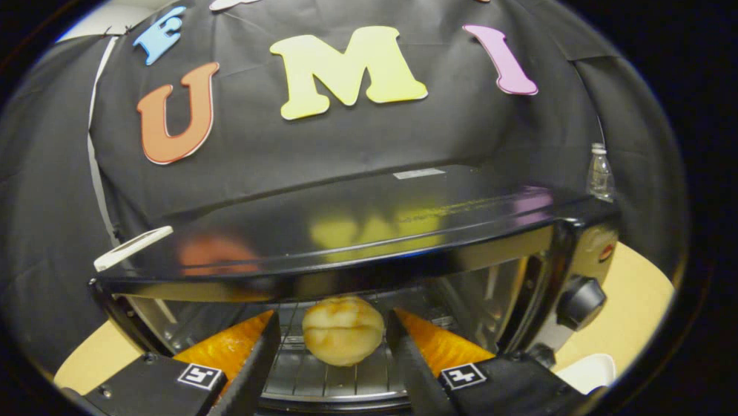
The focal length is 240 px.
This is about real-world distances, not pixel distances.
- measured distance the point at x=310, y=50 to the point at x=504, y=111: 0.541 metres.
- estimated depth of the point at x=271, y=338: 0.107 metres.
- Euclidean distance the point at x=471, y=154 to the point at x=478, y=142: 0.044 metres.
- measured depth of the point at x=471, y=154: 0.537 metres.
- lens-to-point at x=371, y=47 distance: 0.492 metres.
- viewer distance to the point at x=478, y=142: 0.534 metres.
- the point at x=305, y=156 ↔ the point at x=371, y=47 distance: 0.385 metres.
- distance camera to the point at x=504, y=111: 0.522 metres.
